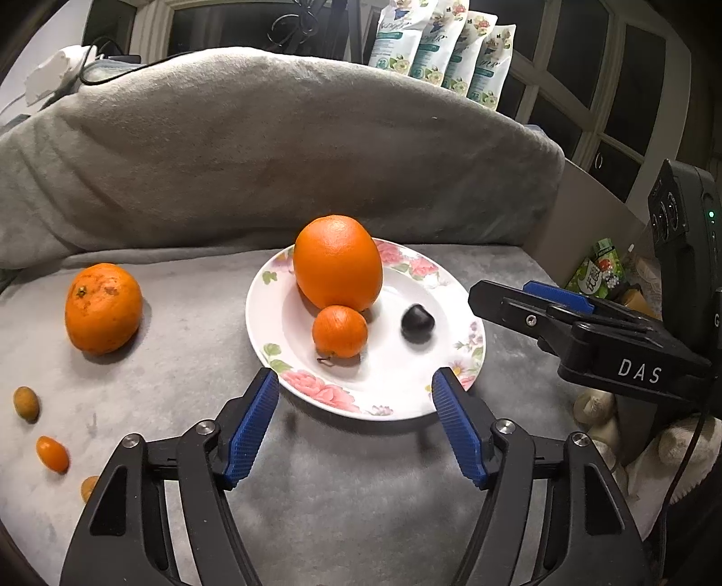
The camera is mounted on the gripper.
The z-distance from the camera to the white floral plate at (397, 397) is 16 cm.
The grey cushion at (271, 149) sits 20 cm from the camera.
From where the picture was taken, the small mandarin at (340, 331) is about 18 cm away.
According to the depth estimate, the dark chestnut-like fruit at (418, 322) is 21 cm from the camera.
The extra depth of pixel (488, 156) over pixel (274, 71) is 12 cm.
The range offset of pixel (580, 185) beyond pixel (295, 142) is 16 cm.
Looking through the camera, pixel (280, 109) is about 18 cm away.
